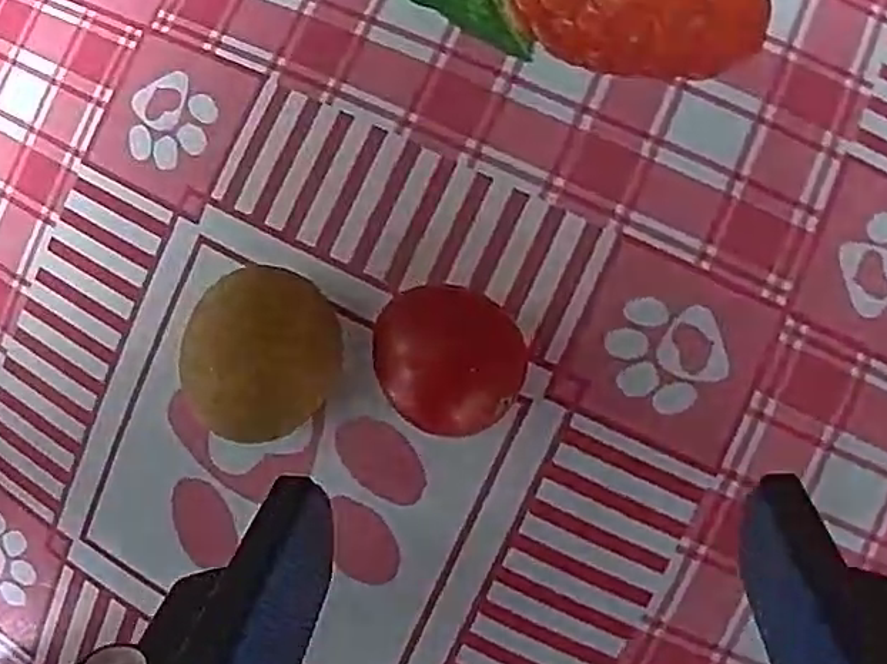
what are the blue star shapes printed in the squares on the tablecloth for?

those printed shapes are actually white paw prints on pinkish-red squares, not blue stars.

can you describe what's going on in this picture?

two round items, one brownish-yellow and one shiny red like a tomato, sit side by side on a red, pink and white patterned tablecloth. the cloth has checks, stripes and paw prints, with part of an orange-red design and some green at the top. two dark gripper fingers reach in from the bottom edge.

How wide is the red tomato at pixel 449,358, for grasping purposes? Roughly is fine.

Best guess: 0.02 m.

